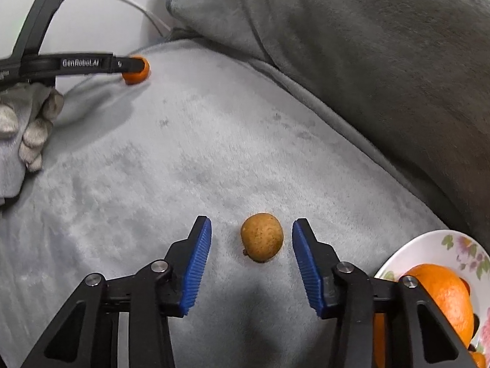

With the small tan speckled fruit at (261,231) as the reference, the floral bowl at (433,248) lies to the right in the picture.
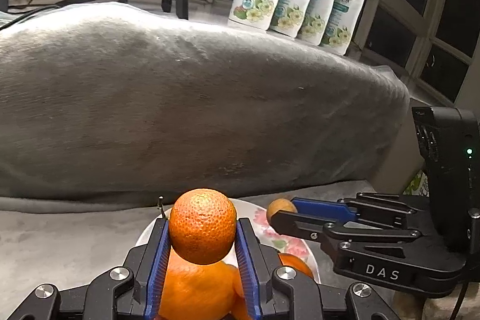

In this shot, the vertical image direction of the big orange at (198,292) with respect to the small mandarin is down.
